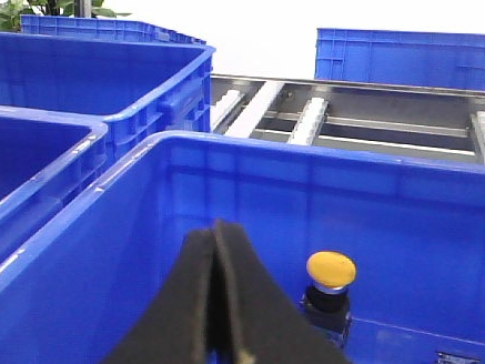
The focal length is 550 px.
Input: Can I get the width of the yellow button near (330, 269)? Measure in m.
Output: Best guess: 0.038 m.
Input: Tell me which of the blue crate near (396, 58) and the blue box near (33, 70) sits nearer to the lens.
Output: Going with the blue box.
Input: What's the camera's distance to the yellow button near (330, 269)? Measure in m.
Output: Maybe 0.438 m.
